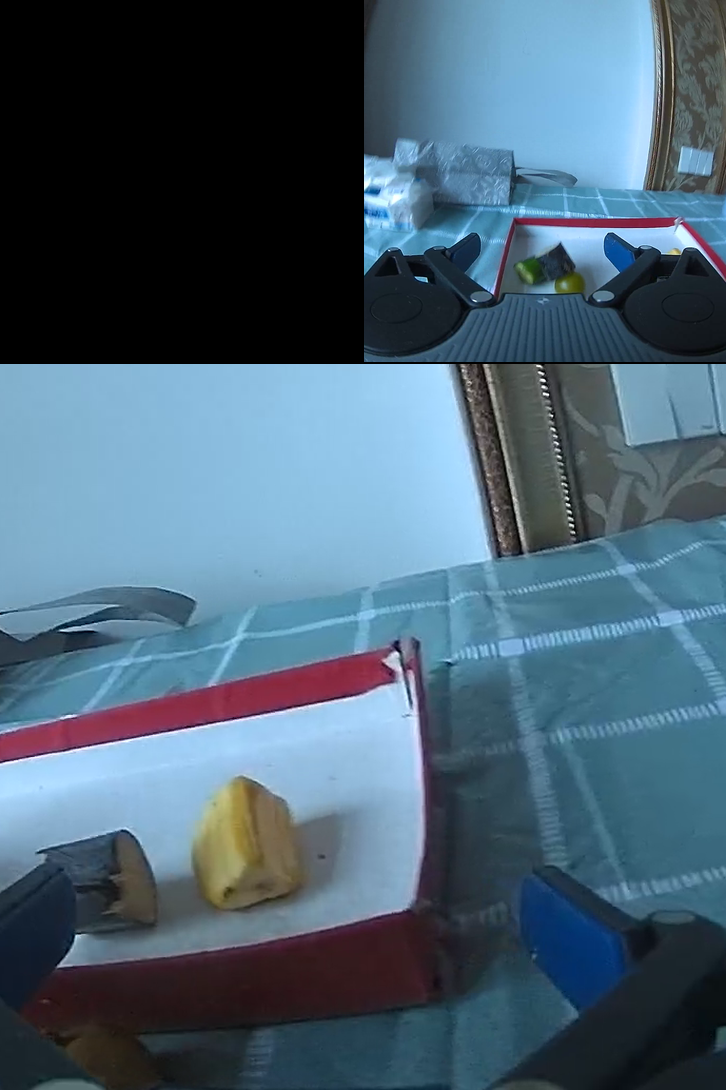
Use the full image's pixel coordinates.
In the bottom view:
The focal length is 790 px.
Input: How much jaw opening does the yellow wedge at (244, 844) require?
Output: Roughly 0.039 meters.
Input: Quick one: depth of the yellow wedge at (244, 844)?
Output: Roughly 0.264 meters.
